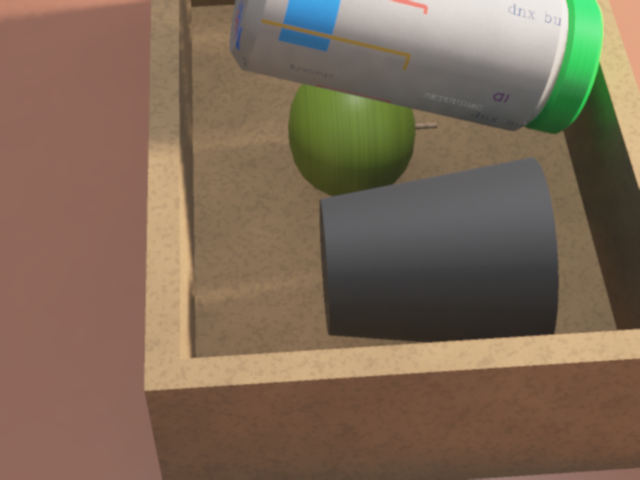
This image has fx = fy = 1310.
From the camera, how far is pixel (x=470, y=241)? approx. 49 centimetres
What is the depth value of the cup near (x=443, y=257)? approx. 49 centimetres
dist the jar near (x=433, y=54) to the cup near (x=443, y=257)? approx. 8 centimetres
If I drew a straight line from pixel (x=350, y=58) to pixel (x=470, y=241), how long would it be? approx. 9 centimetres
